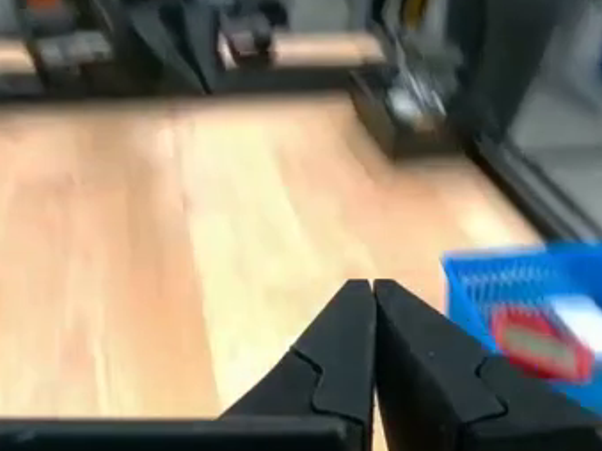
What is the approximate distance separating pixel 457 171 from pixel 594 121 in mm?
2473

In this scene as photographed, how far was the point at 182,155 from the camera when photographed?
0.57 m

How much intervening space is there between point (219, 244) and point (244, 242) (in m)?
0.02

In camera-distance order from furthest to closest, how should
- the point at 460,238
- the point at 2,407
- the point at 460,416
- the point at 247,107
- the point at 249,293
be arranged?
the point at 247,107 > the point at 460,238 > the point at 249,293 > the point at 2,407 > the point at 460,416

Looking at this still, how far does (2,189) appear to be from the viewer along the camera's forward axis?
50.0 cm

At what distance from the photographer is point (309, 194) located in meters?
0.53

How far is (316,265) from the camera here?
0.46 meters

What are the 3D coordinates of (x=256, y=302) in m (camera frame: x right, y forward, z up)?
(-0.032, 0.420, -0.056)

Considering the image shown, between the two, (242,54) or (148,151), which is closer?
(242,54)

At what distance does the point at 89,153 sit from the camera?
1.829ft

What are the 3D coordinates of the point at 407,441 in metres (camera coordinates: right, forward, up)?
(0.015, 0.079, -0.030)

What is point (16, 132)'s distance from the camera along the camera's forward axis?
0.57 meters

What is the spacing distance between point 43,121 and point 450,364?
611 millimetres

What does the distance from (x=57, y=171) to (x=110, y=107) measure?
0.433 feet

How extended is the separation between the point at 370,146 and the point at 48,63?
335 millimetres

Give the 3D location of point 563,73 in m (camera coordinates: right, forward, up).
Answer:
(1.375, 2.924, 0.794)

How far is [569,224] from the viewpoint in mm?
497

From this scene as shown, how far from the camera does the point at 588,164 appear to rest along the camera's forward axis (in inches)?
92.41

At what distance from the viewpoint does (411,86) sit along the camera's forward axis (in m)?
0.61

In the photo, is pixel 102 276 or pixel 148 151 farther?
pixel 148 151

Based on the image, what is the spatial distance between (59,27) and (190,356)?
23.2cm

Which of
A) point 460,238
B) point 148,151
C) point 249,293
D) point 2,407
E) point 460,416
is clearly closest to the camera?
point 460,416
